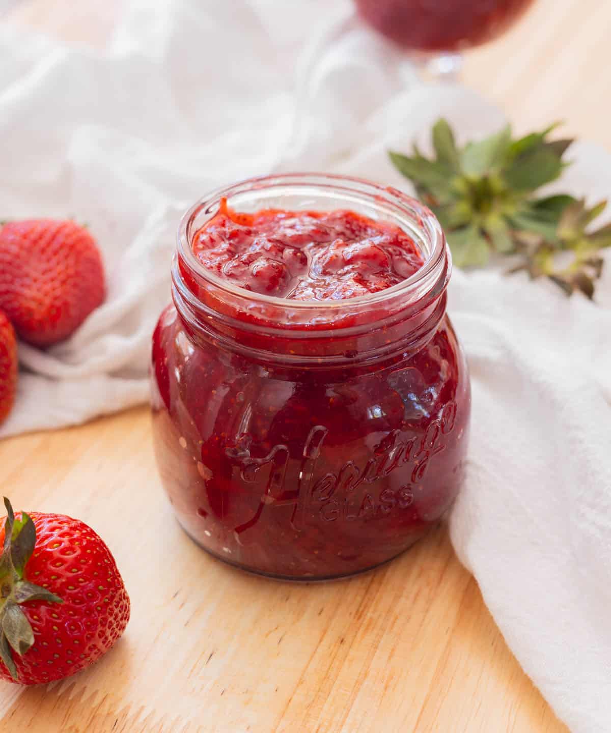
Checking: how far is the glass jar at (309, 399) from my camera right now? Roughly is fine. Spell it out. Thirty-five centimetres.
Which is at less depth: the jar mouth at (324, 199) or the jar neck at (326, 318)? The jar neck.
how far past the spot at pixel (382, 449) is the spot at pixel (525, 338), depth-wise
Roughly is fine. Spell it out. Eight centimetres.
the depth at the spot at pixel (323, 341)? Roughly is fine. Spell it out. Thirty-five centimetres.
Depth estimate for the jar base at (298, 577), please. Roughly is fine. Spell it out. Thirty-eight centimetres.
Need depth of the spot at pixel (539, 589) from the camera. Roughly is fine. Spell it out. Thirty-eight centimetres.
